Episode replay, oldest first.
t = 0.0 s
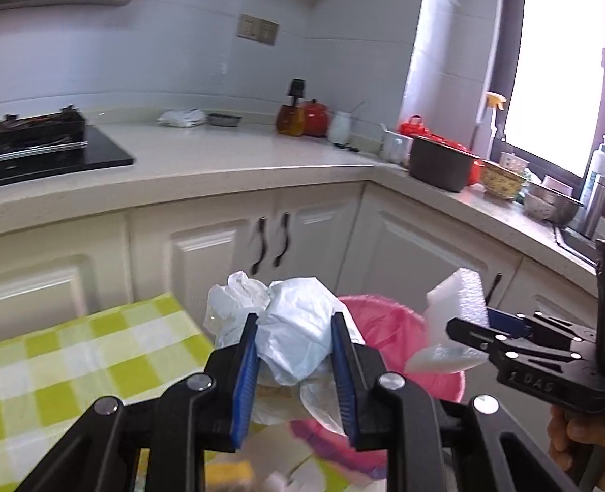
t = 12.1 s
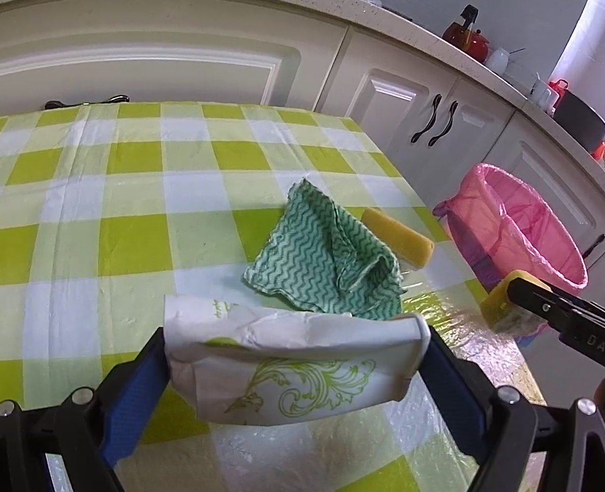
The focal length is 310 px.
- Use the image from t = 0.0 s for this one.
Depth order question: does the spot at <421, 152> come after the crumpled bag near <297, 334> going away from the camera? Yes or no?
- yes
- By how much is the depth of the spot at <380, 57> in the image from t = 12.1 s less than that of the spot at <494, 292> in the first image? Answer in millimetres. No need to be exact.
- 169 millimetres
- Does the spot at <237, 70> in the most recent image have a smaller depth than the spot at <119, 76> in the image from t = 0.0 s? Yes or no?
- yes
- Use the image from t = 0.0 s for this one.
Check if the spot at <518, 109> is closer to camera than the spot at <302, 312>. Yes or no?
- no
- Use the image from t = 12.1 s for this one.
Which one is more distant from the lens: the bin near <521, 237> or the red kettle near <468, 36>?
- the red kettle
